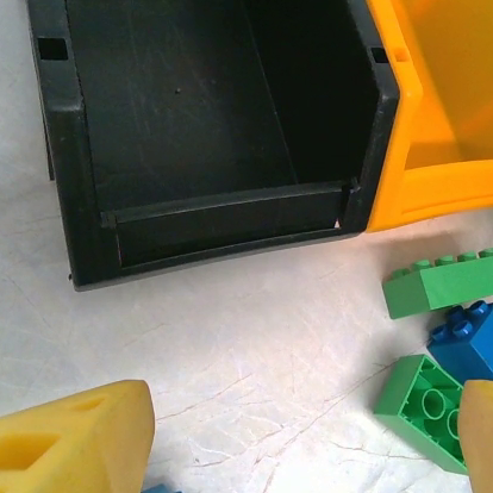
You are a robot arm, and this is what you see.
Question: Where should a robot be, left or right of the long green brick at [450, 279], to push it away from the side edge of the picture it's nearest?
A) right
B) left
Answer: A

Question: Swiping the blue brick at [488, 342] toward the gripper: left or right, from the camera's view?
A) right
B) left
Answer: B

